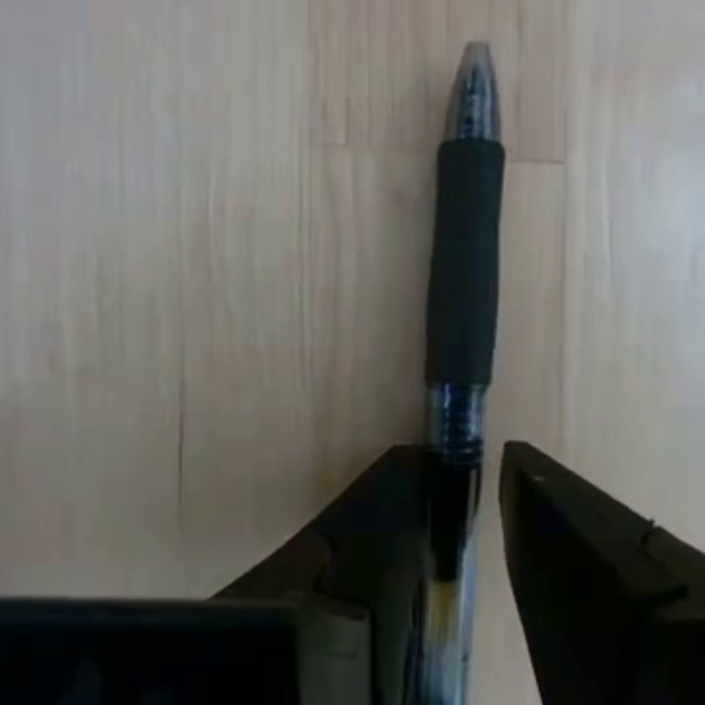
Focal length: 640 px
For the tool tip to get to the black rubber grip, move it 0 millimetres right, 34 millimetres up and 16 millimetres back.
